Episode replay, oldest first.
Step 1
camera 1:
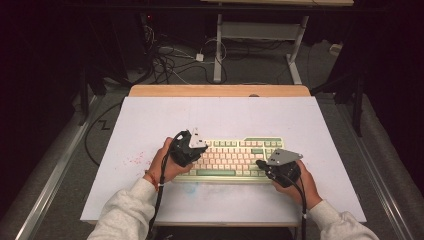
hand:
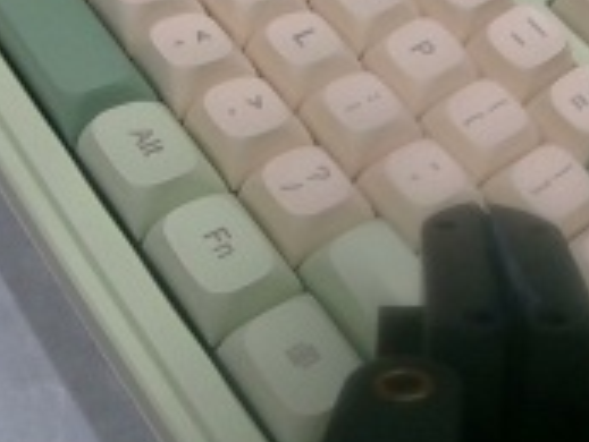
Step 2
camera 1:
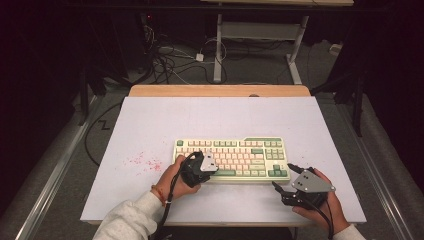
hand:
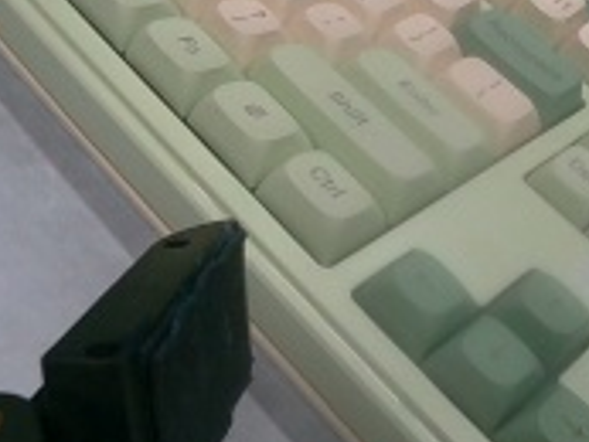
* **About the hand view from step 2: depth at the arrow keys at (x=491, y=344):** 13cm
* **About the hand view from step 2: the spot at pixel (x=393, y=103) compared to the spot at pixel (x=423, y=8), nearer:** the spot at pixel (x=393, y=103)
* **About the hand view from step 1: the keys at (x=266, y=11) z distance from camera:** 15cm
